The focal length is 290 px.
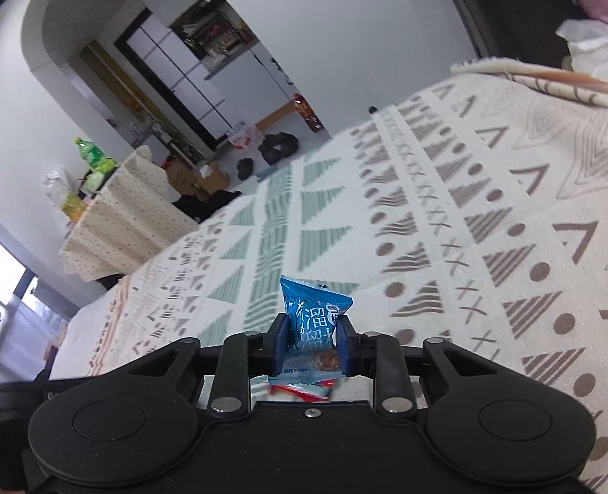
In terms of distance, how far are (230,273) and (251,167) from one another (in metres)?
1.733

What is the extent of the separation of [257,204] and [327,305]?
410mm

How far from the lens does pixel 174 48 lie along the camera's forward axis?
234.5 centimetres

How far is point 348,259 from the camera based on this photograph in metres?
0.300

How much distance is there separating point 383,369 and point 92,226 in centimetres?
103.2

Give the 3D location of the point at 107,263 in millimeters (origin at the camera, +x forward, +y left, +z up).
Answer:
(895, 726, -58)

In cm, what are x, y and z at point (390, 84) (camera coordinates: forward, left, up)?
(122.9, -42.0, 80.4)

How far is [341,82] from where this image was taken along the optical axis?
4.083ft

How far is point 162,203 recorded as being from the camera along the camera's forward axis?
37.39 inches

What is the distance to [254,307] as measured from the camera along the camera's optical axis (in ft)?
1.144

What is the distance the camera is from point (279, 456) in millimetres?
42

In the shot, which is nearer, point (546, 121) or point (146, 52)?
point (546, 121)

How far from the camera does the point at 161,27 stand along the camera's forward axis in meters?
2.139

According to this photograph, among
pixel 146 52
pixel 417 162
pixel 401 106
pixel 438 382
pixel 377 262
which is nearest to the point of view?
pixel 438 382

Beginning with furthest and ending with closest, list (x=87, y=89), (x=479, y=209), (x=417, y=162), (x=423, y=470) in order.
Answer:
(x=87, y=89)
(x=417, y=162)
(x=479, y=209)
(x=423, y=470)

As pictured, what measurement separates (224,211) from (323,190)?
0.909ft

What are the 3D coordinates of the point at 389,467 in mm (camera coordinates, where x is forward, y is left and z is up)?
(38, -15, -38)

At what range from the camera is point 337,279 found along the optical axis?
0.293 meters

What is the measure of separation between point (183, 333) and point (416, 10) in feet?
4.906

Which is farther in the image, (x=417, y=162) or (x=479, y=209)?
(x=417, y=162)

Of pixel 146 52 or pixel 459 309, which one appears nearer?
pixel 459 309

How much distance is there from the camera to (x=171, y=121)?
2926mm

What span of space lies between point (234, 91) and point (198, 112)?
2.715 feet
